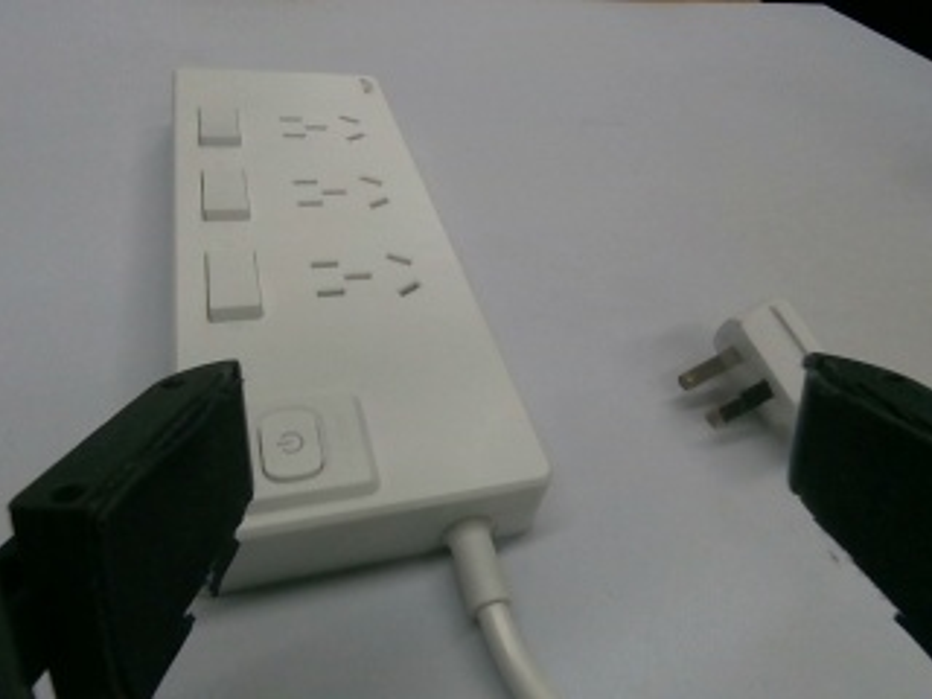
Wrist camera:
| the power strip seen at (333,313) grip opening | 0.084 meters |
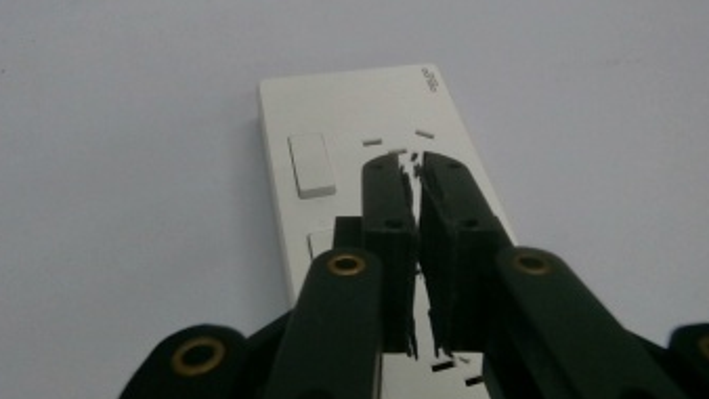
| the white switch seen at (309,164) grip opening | 0.014 meters |
